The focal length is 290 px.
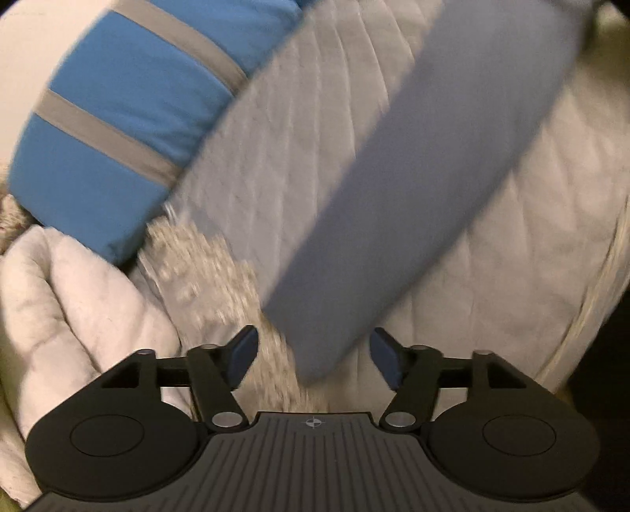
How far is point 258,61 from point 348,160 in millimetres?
324

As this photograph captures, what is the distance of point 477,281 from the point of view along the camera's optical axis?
17.7 cm

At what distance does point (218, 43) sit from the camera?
1.191 ft

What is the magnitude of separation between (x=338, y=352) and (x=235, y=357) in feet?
0.41

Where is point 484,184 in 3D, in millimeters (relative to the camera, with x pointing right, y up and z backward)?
(126, 60, -182)

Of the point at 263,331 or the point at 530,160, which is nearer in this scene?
the point at 530,160

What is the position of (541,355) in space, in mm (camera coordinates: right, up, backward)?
(151, -59, -143)

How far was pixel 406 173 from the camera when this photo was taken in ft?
0.73

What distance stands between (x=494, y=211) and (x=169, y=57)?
49.0 cm

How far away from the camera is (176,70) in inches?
13.95

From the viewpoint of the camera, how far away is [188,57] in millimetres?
352

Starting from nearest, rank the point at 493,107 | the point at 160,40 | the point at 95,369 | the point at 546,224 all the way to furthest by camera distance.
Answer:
the point at 546,224 → the point at 493,107 → the point at 95,369 → the point at 160,40

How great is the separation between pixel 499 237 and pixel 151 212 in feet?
1.61

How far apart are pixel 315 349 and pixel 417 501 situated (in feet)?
0.65

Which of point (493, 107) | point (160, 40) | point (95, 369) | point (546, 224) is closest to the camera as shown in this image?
point (546, 224)

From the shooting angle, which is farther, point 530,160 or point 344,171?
point 344,171

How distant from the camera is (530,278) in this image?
157 millimetres

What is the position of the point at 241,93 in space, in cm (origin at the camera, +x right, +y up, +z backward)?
(-12.5, 30.3, -44.3)

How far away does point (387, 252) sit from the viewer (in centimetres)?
22.0

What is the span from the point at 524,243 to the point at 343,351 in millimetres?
157

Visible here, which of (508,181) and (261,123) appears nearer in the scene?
(508,181)

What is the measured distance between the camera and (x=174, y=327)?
36.6 centimetres

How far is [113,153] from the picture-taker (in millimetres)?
359
